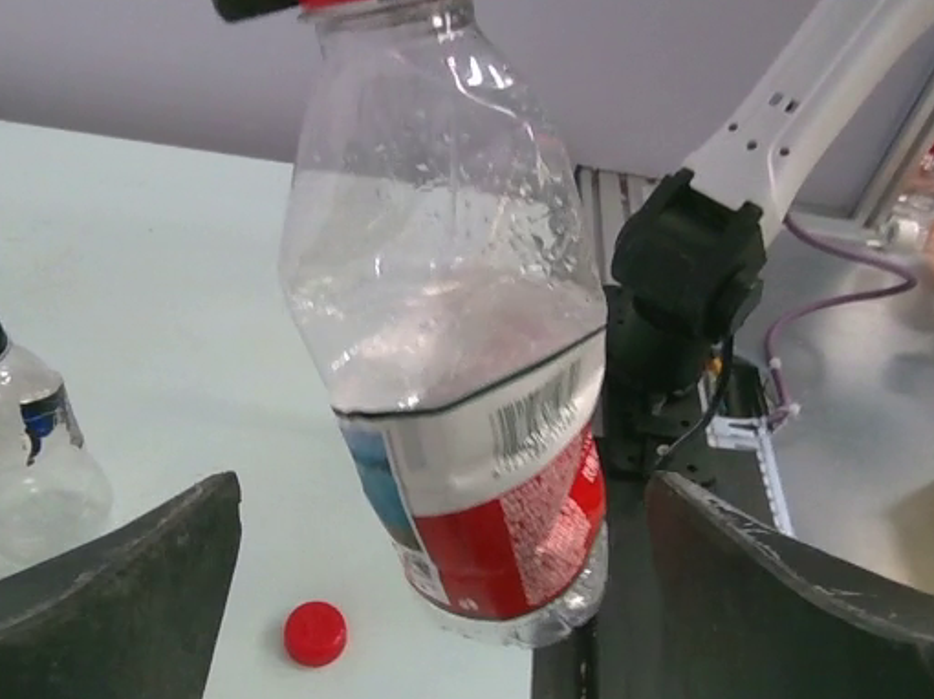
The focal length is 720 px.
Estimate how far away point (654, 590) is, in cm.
40.8
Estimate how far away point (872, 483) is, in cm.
48.7
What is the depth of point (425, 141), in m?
0.131
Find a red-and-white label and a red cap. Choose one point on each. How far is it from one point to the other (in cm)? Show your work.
Red-and-white label: pixel (484, 489), depth ≈ 14.7 cm
Red cap: pixel (317, 626), depth ≈ 36.4 cm
Difference across the image ≈ 12.2 cm
Depth difference = 36.4 − 14.7 = 21.7 cm
Total distance = √(difference across the image² + depth difference²) = √(12.2² + 21.7²) = 24.9 cm
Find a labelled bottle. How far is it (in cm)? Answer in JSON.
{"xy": [24, 483], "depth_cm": 32.6}
